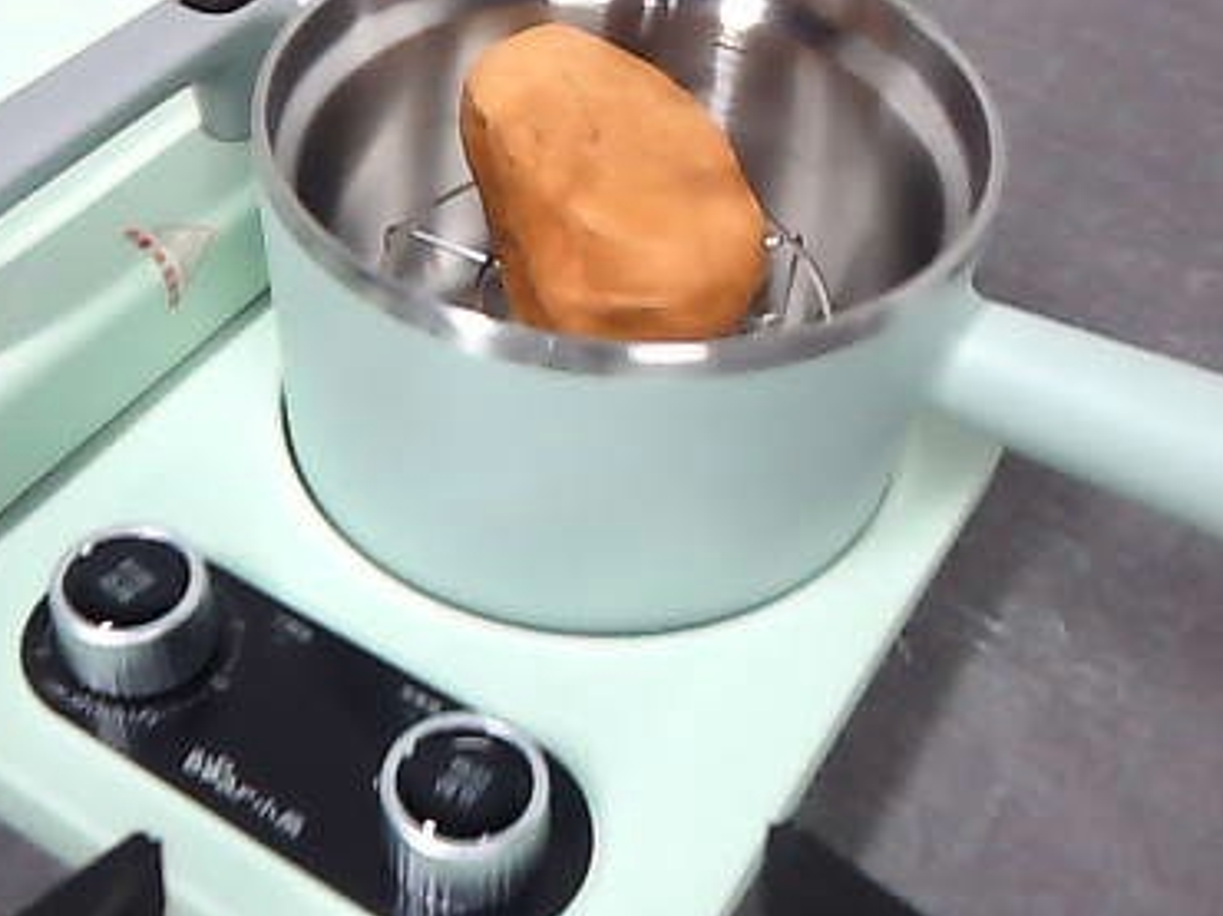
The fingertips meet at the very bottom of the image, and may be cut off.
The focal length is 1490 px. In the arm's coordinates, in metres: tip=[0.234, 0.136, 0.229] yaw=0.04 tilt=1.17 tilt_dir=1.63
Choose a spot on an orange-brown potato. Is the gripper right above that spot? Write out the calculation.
Orange-brown potato: at (613, 180)
Going straight down, the gripper lands: below the picture
Error right in the picture: about 0.030 m
Error up in the picture: about 0.205 m
Picture right, in the arm's axes = (cos(yaw), sin(yaw)) = (cos(0.04), sin(0.04)) = (0.999, 0.040)
Picture up, in the arm's axes = (-sin(yaw), cos(yaw)) = (-0.040, 0.999)
Move = error right * picture right + error up * picture up = 0.030 * (0.999, 0.040) + 0.205 * (-0.040, 0.999) = (0.022, 0.206) m
New position = tip + move = (0.234, 0.136) + (0.022, 0.206) = (0.256, 0.342) m
Distance to move = sqrt(0.022^2 + 0.206^2) = 0.207 m
Lined up (within 0.02 m)? 0.207 >= 0.02, so no
